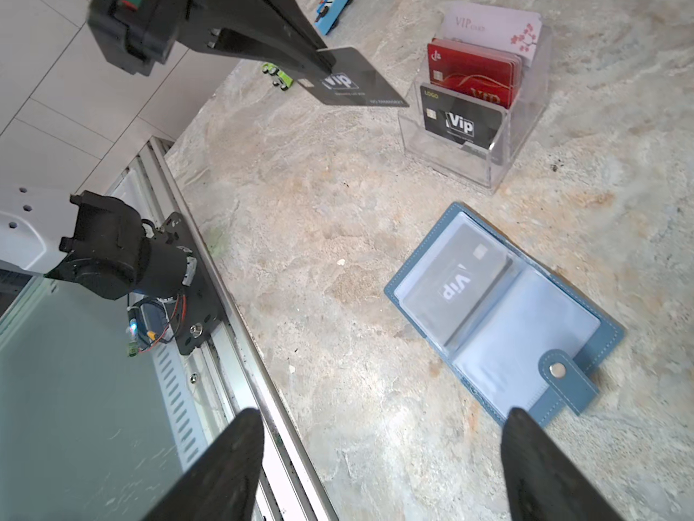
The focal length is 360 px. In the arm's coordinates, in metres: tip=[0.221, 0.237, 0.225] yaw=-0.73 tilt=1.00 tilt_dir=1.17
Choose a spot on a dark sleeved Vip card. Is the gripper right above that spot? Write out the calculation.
Dark sleeved Vip card: pixel (458, 287)
Where the gripper would land: (505, 418)
Gap right in the image ≈ -0.020 m
Gap up in the image ≈ 0.090 m
Image right, in the arm's axes = (cos(yaw), sin(yaw)) = (cos(-0.73), sin(-0.73)) = (0.745, -0.667)
Image up, in the arm's axes = (-sin(yaw), cos(yaw)) = (0.667, 0.745)
Move = gap right × image right + gap up × image up = -0.020 × (0.745, -0.667) + 0.090 × (0.667, 0.745) = (0.045, 0.080) m
New position = tip + move = (0.221, 0.237) + (0.045, 0.080) = (0.266, 0.317) m
Distance to move = √(0.045² + 0.080²) = 0.092 m
Lined up (within 0.02 m)? 0.092 ≥ 0.02, so no
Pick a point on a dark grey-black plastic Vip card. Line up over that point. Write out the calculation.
Dark grey-black plastic Vip card: pixel (359, 85)
Where the gripper would land: (505, 418)
Gap right in the image ≈ -0.032 m
Gap up in the image ≈ 0.171 m
Image right, in the arm's axes = (cos(yaw), sin(yaw)) = (cos(-0.73), sin(-0.73)) = (0.745, -0.667)
Image up, in the arm's axes = (-sin(yaw), cos(yaw)) = (0.667, 0.745)
Move = gap right × image right + gap up × image up = -0.032 × (0.745, -0.667) + 0.171 × (0.667, 0.745) = (0.090, 0.149) m
New position = tip + move = (0.221, 0.237) + (0.090, 0.149) = (0.311, 0.386) m
Distance to move = √(0.090² + 0.149²) = 0.174 m
Lined up already (within 0.02 m)? 0.174 ≥ 0.02, so no
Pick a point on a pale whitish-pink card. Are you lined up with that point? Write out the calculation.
Pale whitish-pink card: pixel (492, 26)
Where the gripper would land: (505, 418)
Gap right in the image ≈ 0.046 m (measured in the arm's xy plane; from this camera angle, the point appears left of the landing spot)
Gap up in the image ≈ 0.276 m
Image right, in the arm's axes = (cos(yaw), sin(yaw)) = (cos(-0.73), sin(-0.73)) = (0.745, -0.667)
Image up, in the arm's axes = (-sin(yaw), cos(yaw)) = (0.667, 0.745)
Move = gap right × image right + gap up × image up = 0.046 × (0.745, -0.667) + 0.276 × (0.667, 0.745) = (0.218, 0.175) m
New position = tip + move = (0.221, 0.237) + (0.218, 0.175) = (0.439, 0.412) m
Distance to move = √(0.218² + 0.175²) = 0.280 m
Lined up (within 0.02 m)? 0.280 ≥ 0.02, so no
